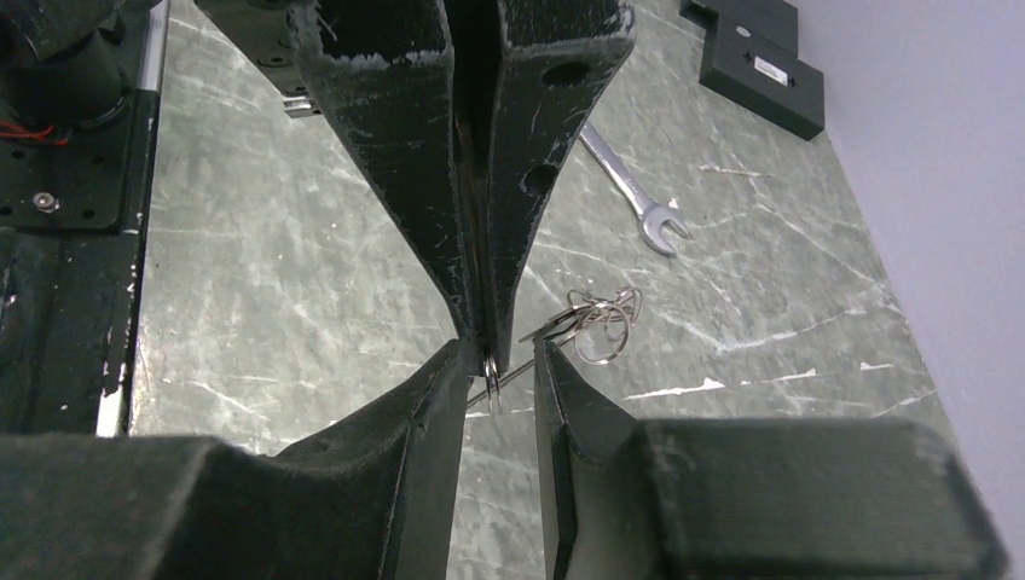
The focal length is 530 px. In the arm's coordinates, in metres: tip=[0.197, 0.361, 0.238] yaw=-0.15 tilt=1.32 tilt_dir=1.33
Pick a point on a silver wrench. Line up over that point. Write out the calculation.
Silver wrench: at (656, 216)
Where the gripper would land: (492, 362)
Gap right in the picture ≈ 0.214 m
Gap up in the picture ≈ 0.223 m
Picture right, in the arm's axes = (cos(yaw), sin(yaw)) = (cos(-0.15), sin(-0.15)) = (0.989, -0.149)
Picture up, in the arm's axes = (-sin(yaw), cos(yaw)) = (0.149, 0.989)
Move = gap right × picture right + gap up × picture up = 0.214 × (0.989, -0.149) + 0.223 × (0.149, 0.989) = (0.245, 0.189) m
New position = tip + move = (0.197, 0.361) + (0.245, 0.189) = (0.442, 0.550) m
Distance to move = √(0.245² + 0.189²) = 0.309 m
Already lined up (within 0.02 m)? 0.309 ≥ 0.02, so no
